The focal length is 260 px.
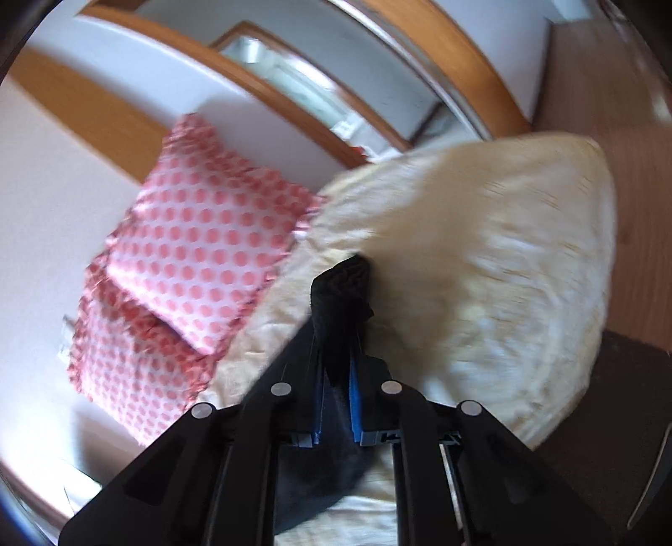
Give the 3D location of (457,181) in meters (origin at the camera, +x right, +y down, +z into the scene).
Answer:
(0.116, -0.088, 0.217)

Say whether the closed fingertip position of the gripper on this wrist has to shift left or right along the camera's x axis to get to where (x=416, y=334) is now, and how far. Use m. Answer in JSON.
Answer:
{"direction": "right", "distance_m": 0.055}

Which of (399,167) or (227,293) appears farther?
(227,293)

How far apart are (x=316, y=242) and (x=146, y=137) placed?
57.5 cm

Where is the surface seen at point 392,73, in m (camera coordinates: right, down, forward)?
(0.594, -2.097, 2.080)

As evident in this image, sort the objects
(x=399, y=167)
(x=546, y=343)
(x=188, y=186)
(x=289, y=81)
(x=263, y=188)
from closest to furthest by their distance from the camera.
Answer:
(x=546, y=343) < (x=399, y=167) < (x=188, y=186) < (x=263, y=188) < (x=289, y=81)

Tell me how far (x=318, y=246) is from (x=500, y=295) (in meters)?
0.315

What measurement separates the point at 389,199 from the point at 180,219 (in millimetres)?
415

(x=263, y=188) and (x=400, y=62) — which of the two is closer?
(x=263, y=188)

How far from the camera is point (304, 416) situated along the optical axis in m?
0.069

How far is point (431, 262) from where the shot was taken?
19.5 cm

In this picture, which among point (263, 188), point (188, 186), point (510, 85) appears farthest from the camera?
point (510, 85)

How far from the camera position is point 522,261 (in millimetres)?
127

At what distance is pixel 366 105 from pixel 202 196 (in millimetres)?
2157

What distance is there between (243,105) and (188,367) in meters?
0.712

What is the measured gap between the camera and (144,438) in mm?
519

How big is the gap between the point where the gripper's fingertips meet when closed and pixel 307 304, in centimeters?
20.7

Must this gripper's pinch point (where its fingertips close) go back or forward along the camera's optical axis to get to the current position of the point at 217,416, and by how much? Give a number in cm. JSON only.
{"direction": "back", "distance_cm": 6.5}

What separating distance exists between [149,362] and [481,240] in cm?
73.3

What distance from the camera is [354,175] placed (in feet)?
1.539

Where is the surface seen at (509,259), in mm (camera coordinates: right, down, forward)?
(109, -9, 136)

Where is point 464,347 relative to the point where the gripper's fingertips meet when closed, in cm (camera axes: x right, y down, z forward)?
(7.4, 0.7, 0.5)

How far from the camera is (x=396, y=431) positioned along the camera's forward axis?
64 mm

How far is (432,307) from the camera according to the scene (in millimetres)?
171

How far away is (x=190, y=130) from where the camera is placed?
502 mm

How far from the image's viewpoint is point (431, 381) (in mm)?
139
